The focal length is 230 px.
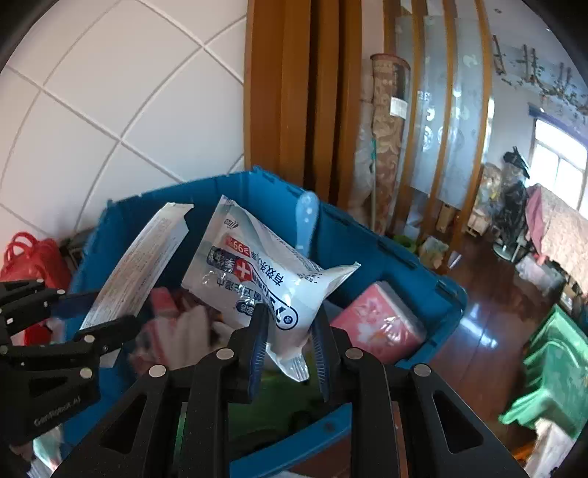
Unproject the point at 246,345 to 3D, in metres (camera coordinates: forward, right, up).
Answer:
(0.079, -0.017, -0.035)

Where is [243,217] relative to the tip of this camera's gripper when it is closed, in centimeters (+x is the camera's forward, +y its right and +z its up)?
(0.5, -2.9, 5.7)

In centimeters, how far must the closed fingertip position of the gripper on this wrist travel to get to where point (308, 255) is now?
24.4

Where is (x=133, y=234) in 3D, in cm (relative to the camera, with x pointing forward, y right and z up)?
(46.3, -38.6, 4.2)

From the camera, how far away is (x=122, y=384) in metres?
0.18

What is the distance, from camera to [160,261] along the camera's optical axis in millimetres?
143

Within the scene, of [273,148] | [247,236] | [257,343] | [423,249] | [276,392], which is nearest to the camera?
[257,343]

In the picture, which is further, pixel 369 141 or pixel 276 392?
pixel 369 141

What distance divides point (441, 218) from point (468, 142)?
184.5cm

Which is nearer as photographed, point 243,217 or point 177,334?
point 243,217

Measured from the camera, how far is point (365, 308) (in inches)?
9.33

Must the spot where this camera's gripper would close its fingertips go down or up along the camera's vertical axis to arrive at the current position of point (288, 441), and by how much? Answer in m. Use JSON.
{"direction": "down", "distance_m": 0.077}

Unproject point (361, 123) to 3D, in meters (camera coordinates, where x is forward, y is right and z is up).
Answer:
(0.855, 0.314, 0.567)

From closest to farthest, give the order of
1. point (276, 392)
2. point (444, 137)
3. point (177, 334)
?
point (276, 392) → point (177, 334) → point (444, 137)

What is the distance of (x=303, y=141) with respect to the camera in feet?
2.42

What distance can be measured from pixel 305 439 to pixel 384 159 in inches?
43.88

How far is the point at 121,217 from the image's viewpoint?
42.3 centimetres

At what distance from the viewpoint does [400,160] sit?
1053 millimetres

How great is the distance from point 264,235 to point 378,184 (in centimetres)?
104.9

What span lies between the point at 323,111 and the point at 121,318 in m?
0.85

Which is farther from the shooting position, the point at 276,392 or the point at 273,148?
the point at 273,148

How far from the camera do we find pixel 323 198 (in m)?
0.93

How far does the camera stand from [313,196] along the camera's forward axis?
363 mm

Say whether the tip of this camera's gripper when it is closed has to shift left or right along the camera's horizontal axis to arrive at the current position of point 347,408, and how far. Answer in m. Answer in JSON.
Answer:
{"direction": "right", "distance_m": 0.036}

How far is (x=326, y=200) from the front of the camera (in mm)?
942

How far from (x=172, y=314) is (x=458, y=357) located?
1727 mm

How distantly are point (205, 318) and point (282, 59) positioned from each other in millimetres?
783
